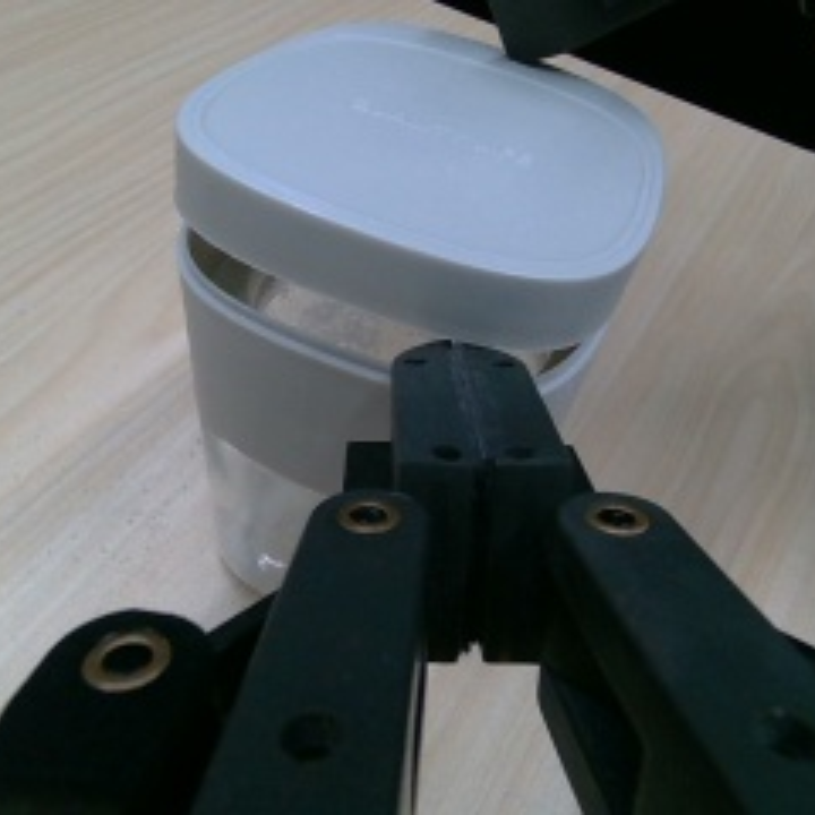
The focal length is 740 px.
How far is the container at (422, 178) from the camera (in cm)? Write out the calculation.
Physical span ≈ 8.0 cm
Opposite edges: (189, 325), (635, 258)
Span in the image = √((635 − 189)² + (325 − 258)²) = 451 px
Distance from the camera = focal length × physical span ÷ span in the image = 740 × 8.0 ÷ 451 = 13.1 cm
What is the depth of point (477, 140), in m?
0.142
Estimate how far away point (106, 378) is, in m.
0.232
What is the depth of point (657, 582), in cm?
6.5
